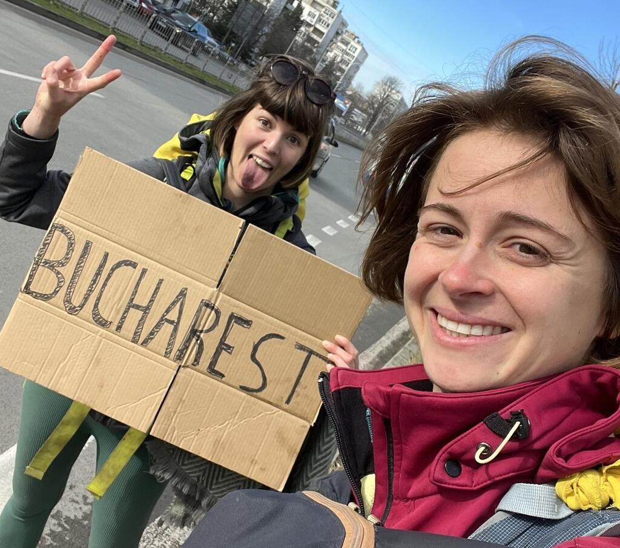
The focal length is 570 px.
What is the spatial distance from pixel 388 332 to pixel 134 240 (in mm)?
5299

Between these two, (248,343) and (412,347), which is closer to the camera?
(248,343)

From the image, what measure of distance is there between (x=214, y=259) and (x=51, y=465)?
0.89 m

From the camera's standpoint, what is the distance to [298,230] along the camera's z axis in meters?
2.22

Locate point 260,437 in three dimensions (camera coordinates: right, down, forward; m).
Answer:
(-0.15, 0.51, 1.77)

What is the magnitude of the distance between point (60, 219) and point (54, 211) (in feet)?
0.37

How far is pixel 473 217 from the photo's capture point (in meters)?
1.12

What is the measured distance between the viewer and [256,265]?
177 cm

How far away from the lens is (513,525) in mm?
864

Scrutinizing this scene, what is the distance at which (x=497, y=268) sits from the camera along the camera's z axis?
1.07m

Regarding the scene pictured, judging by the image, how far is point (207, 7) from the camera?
4325 centimetres

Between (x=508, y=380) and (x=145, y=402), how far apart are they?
113 cm

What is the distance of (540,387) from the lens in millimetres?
987

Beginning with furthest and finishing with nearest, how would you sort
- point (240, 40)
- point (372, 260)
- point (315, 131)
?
point (240, 40)
point (315, 131)
point (372, 260)

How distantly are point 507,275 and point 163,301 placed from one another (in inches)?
42.7

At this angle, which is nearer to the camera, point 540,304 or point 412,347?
point 540,304

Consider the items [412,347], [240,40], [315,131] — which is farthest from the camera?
[240,40]

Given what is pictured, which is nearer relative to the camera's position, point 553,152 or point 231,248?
point 553,152

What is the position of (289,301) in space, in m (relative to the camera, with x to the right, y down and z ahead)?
(-0.06, 0.09, 1.79)

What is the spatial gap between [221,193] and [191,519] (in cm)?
109

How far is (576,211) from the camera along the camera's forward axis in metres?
1.05

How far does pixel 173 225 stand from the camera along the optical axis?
1750 mm

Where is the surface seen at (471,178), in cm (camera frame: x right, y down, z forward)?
(33, -19, 116)
